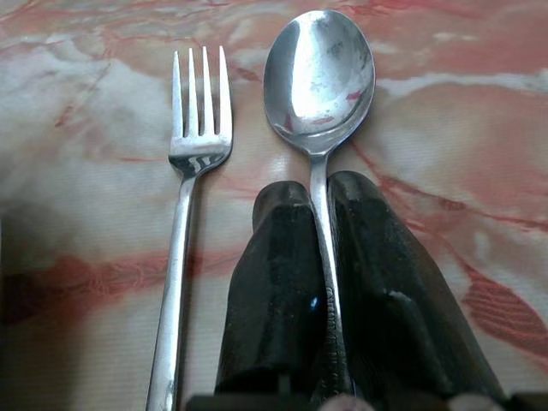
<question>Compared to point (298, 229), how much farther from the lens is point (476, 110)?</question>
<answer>53 mm</answer>
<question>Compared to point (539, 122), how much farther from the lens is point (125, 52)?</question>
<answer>58 mm</answer>
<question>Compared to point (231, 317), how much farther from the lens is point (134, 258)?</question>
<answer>45 mm</answer>
